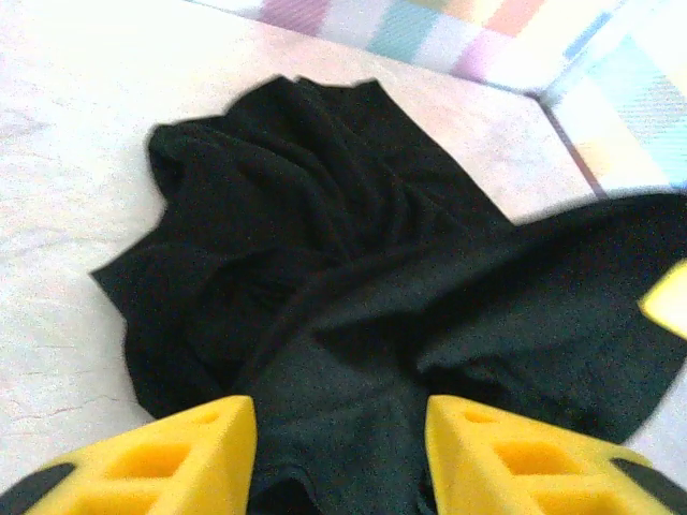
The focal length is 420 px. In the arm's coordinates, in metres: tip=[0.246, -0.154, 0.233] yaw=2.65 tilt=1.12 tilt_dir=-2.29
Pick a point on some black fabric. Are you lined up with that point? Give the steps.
Black fabric: at (306, 176)
Going straight down, the gripper lands at: (187, 506)
Gap right in the picture ~ 0.046 m
Gap up in the picture ~ 0.254 m
Picture right, in the arm's axes = (cos(yaw), sin(yaw)) = (cos(2.65), sin(2.65)) = (-0.882, 0.472)
Picture up, in the arm's axes = (-sin(yaw), cos(yaw)) = (-0.472, -0.882)
Move = gap right * picture right + gap up * picture up = 0.046 * (-0.882, 0.472) + 0.254 * (-0.472, -0.882) = (-0.160, -0.202) m
Target = tip + move = (0.246, -0.154) + (-0.160, -0.202) = (0.086, -0.356) m
Length of the move = sqrt((-0.160)**2 + (-0.202)**2) = 0.258 m
Lined up (within 0.02 m)? 0.258 >= 0.02, so no
